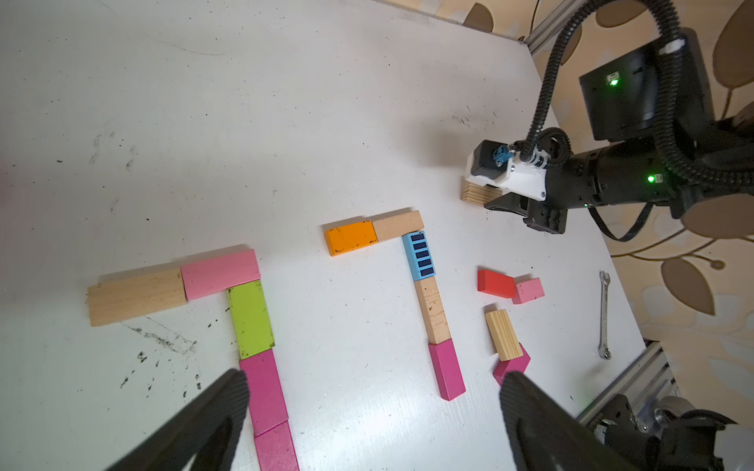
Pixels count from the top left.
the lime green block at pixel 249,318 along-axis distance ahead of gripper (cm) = 11.9
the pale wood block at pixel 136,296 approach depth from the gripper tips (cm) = 10.5
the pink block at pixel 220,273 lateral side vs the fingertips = left
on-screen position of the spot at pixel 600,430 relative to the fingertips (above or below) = below
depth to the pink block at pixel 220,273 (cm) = 23.9
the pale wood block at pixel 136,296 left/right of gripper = left
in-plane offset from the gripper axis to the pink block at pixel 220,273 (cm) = left by 14.1, down by 4.9
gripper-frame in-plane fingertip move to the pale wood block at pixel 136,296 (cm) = left by 19.3, down by 4.9
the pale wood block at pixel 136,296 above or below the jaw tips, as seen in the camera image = above
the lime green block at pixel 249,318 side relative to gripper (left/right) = left
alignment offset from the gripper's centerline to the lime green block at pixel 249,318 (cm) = left by 11.5, down by 8.4
